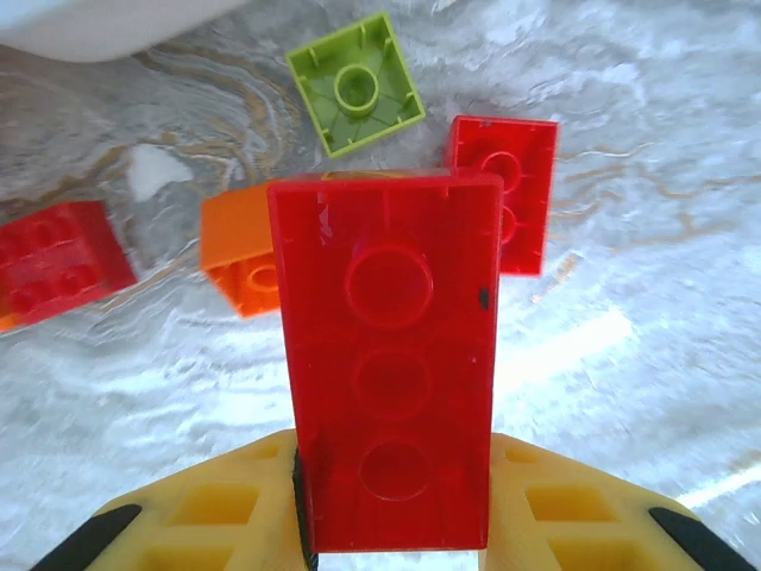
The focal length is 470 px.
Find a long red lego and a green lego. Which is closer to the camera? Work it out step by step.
Long red lego: pixel (392, 368), depth: about 7.0 cm
Green lego: pixel (353, 82), depth: about 14.1 cm
Comparison: 7.0 < 14.1
Closer: long red lego
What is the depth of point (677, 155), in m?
0.17
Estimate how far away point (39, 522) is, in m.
0.18
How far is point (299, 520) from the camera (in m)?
0.07
